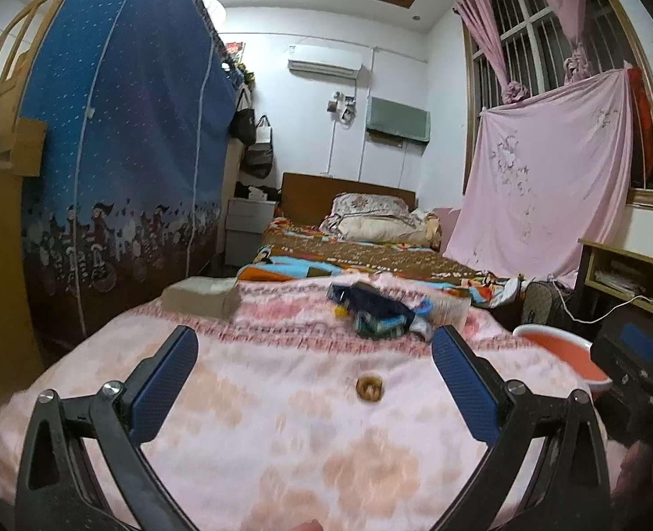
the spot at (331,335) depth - 0.31 metres
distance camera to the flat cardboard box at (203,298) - 0.32 metres
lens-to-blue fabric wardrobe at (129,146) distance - 0.63 metres
